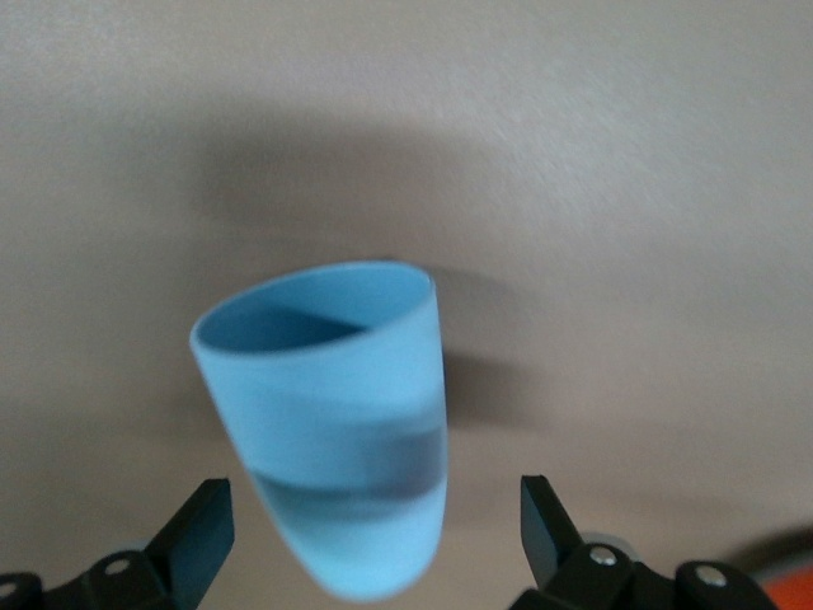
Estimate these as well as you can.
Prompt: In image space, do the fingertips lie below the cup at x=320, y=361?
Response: yes

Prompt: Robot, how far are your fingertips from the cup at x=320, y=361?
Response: 6.2 centimeters

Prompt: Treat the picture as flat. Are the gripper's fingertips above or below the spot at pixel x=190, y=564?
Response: above

